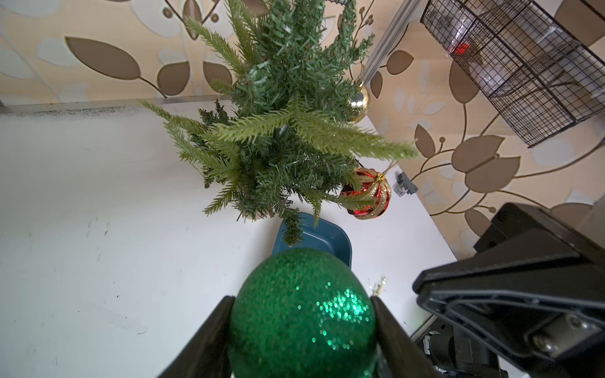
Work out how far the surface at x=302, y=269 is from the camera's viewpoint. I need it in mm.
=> 75mm
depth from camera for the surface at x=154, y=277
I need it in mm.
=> 368mm
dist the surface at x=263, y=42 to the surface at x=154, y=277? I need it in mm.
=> 394mm
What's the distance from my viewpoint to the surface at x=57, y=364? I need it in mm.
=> 291mm
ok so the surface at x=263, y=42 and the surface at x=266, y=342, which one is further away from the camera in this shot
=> The surface at x=263, y=42
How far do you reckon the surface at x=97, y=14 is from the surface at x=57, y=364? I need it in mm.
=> 522mm
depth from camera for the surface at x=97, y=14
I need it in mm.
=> 370mm
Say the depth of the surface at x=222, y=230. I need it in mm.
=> 439mm
